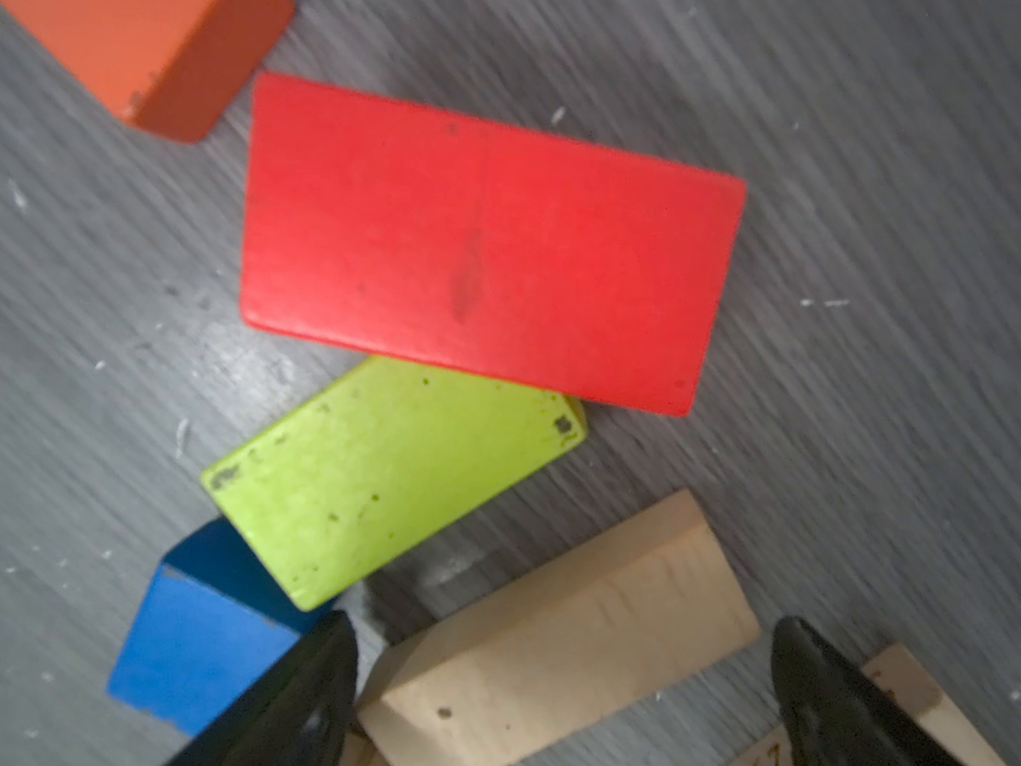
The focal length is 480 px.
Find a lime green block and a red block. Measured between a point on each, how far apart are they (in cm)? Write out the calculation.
Lime green block: pixel (410, 442), depth ≈ 7.9 cm
Red block: pixel (472, 245), depth ≈ 5.9 cm
Offset in the image plane ≈ 2.9 cm
Depth offset = 7.9 - 5.9 = 2.0 cm
Distance = √(offset in the image plane² + depth offset²) = √(2.9² + 2.0²) = 3.5 cm
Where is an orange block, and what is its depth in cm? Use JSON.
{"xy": [162, 12], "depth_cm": 6.8}
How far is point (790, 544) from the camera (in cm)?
9.8
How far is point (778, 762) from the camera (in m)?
0.101
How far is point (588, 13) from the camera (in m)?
0.079
